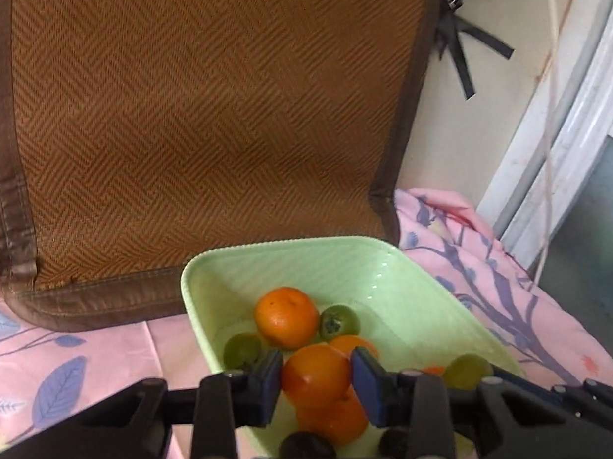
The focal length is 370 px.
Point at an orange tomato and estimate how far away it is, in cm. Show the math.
Pixel: (317, 375)
Opposite edges: (316, 344), (316, 407)
Size in pixels = 407 − 344 = 63 px
True size ≈ 2.5 cm
Distance = focal length × true size ÷ size in pixels = 370 × 2.5 ÷ 63 = 14.7 cm
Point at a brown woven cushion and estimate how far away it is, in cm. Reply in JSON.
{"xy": [177, 94], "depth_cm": 21.8}
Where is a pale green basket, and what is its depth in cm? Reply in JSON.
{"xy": [416, 326], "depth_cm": 26.1}
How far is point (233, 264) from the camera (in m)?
0.222
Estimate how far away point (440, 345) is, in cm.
24.6
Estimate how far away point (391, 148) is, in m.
0.347
